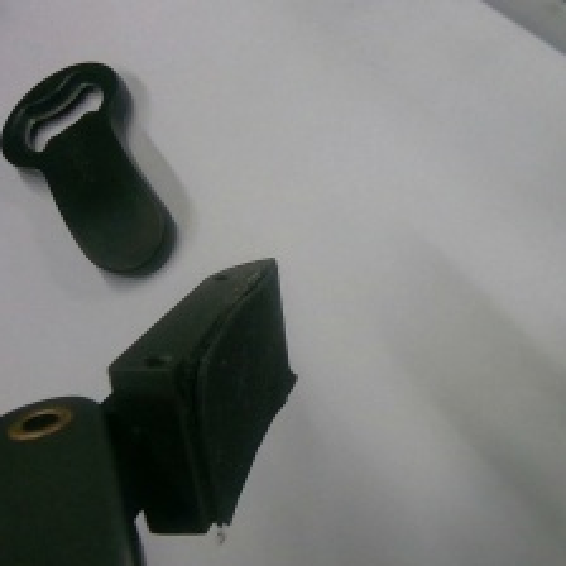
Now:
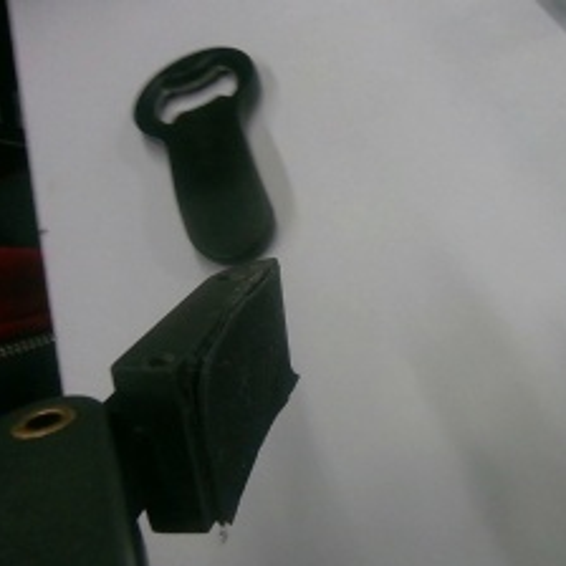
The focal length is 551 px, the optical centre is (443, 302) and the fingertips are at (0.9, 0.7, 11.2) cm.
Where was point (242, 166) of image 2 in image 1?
[129, 178]
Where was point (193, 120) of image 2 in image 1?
[65, 142]
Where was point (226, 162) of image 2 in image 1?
[110, 178]
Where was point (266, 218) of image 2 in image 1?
[164, 224]
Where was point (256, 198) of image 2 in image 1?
[149, 207]
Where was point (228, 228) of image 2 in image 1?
[125, 239]
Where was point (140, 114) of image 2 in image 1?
[9, 149]
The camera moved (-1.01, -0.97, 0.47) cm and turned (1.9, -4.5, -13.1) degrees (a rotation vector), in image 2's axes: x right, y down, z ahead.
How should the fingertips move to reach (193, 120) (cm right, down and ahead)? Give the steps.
In image 1: (65, 142)
Lens distortion: small
Corrected for the turn = (65, 142) rotated by (-1.9, 4.5, 13.1) degrees = (169, 96)
Disparity in x = 169 − 193 = -24 px
Pixels from centre = 169 − 443 = -274 px
Depth = (focal length × move right − pixels from centre × move ahead) ÷ disparity = (551 × (-1.01) − (-274) × 0.47) ÷ (-24) = (-556.51 − (-128.78)) ÷ (-24) = -427.73 ÷ (-24) = 17.8 cm
Right of the camera ≈ -8.2 cm
Down from the camera ≈ -6.0 cm
Offset = (right, down, depth) − fingertips = (-8.2, -6.0, 17.8) − (0.9, 0.7, 11.2) = (-9.1, -6.7, 6.6) cm
Is that point where the fingertips would close? no
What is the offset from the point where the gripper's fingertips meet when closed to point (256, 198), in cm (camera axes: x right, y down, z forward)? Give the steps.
In image 1: (149, 207)
Lens distortion: small
Corrected for the turn = (149, 207) rotated by (-1.9, 4.5, 13.1) degrees = (229, 172)
Disparity in x = 229 − 256 = -27 px
Pixels from centre = 229 − 443 = -214 px
Depth = (focal length × move right − pixels from centre × move ahead) ÷ disparity = (551 × (-1.01) − (-214) × 0.47) ÷ (-27) = (-556.51 − (-100.58)) ÷ (-27) = -455.93 ÷ (-27) = 16.9 cm
Right of the camera = (x − centre x) × depth ÷ focal length = (256 − 443) × 16.9 ÷ 551 = -5.7 cm
Down from the camera = (y − centre y) × depth ÷ focal length = (198 − 302) × 16.9 ÷ 551 = -3.2 cm
Offset = (right, down, depth) − fingertips = (-5.7, -3.2, 16.9) − (0.9, 0.7, 11.2) = (-6.6, -3.9, 5.7) cm
Is that point where the fingertips would close? no
